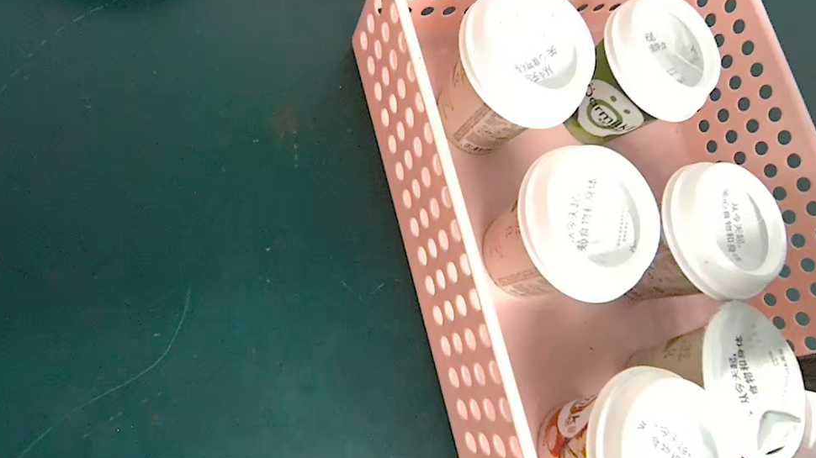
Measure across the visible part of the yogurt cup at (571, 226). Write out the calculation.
Actual size ≈ 6.7 cm
Opposite edges: (565, 294), (580, 145)
Size in the image = √((580 - 565)² + (294 - 145)²) = 150 px
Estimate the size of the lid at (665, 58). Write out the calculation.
Actual size ≈ 6.7 cm
Opposite edges: (631, 0), (696, 110)
Size in the image = √((696 - 631)² + (110 - 0)²) = 128 px
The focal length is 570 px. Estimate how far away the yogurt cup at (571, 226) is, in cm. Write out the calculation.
Depth = focal length · actual size / size in the image = 570 · 6.7 / 150 = 25.5 cm
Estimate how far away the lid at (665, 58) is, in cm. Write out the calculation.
Depth = focal length · actual size / size in the image = 570 · 6.7 / 128 = 29.8 cm
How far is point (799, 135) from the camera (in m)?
0.337
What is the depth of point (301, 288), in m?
0.283
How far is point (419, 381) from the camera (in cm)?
29.2
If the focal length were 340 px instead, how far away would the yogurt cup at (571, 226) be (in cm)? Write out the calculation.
Depth = focal length · actual size / size in the image = 340 · 6.7 / 150 = 15.2 cm
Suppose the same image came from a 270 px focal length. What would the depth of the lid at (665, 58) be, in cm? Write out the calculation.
Depth = focal length · actual size / size in the image = 270 · 6.7 / 128 = 14.1 cm
